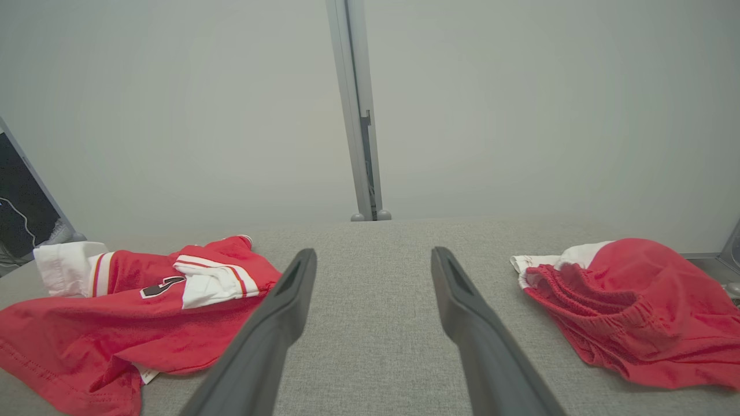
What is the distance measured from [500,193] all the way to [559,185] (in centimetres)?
14.1

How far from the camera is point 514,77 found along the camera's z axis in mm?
607

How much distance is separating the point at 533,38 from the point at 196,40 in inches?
28.62

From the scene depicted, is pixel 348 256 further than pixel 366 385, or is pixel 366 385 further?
pixel 348 256

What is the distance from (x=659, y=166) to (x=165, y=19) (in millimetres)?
1190

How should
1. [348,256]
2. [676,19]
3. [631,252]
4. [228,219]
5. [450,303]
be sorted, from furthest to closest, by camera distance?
[228,219] → [676,19] → [348,256] → [631,252] → [450,303]

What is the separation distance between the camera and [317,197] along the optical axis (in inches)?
30.89

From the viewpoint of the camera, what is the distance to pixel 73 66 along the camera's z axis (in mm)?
669

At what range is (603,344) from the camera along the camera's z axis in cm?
21.8

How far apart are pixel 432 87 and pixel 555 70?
0.259 meters

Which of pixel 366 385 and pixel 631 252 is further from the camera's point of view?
pixel 631 252

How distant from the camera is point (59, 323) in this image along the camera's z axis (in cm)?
23.9

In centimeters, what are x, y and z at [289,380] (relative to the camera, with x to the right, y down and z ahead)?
(-6.6, 12.6, 23.5)

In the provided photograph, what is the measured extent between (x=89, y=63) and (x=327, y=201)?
666 millimetres

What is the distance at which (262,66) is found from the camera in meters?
0.643

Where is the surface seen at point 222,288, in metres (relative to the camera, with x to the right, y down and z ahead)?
(-0.137, 0.055, 0.266)

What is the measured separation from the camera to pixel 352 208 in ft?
2.599

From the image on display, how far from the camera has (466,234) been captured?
16.29 inches

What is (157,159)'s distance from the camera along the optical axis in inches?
30.44

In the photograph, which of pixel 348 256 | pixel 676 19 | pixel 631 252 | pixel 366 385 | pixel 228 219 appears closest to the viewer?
pixel 366 385

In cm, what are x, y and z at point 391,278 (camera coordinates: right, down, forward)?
(2.6, 5.7, 33.4)

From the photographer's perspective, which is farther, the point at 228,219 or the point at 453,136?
the point at 228,219

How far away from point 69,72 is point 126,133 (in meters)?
0.187
